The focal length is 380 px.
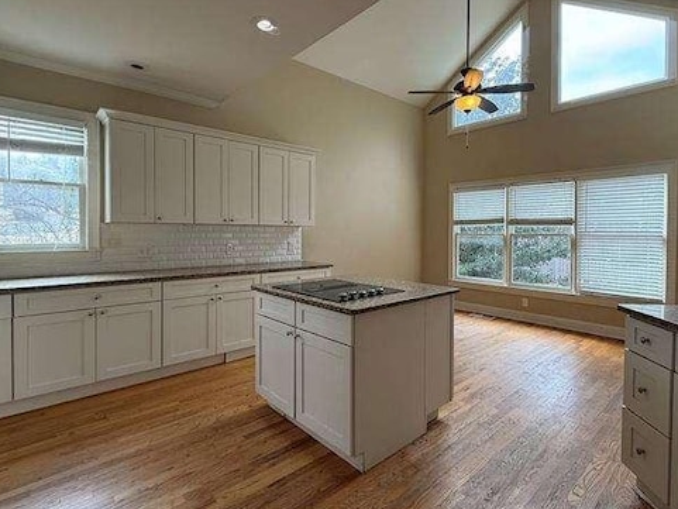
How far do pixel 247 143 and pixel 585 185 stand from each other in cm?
420

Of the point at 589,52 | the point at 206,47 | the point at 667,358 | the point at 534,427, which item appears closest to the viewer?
the point at 667,358

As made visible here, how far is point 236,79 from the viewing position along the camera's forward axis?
11.9 ft

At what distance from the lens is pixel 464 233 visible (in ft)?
20.3

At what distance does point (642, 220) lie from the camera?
418cm

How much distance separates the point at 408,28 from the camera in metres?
5.02

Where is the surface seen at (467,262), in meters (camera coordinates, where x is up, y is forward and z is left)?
(-0.13, 6.19, -2.15)

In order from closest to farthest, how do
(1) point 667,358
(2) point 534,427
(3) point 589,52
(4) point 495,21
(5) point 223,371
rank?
(1) point 667,358
(2) point 534,427
(5) point 223,371
(3) point 589,52
(4) point 495,21

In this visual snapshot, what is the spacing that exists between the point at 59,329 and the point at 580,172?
18.5 ft

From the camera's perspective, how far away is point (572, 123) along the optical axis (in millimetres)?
4689

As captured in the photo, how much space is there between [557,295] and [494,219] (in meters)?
1.44

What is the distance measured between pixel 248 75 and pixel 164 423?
9.50ft

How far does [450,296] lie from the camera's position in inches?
100

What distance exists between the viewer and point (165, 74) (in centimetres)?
357

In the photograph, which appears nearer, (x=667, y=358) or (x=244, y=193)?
(x=667, y=358)

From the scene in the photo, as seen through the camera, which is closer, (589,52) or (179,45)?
(179,45)

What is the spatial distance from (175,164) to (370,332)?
2.74m

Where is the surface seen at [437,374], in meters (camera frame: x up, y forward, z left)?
(-0.79, 2.52, -0.66)

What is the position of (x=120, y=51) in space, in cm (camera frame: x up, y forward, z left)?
(164, 315, 174)

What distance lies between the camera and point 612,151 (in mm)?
4347

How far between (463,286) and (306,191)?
3126 mm

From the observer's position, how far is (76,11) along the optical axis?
261 cm
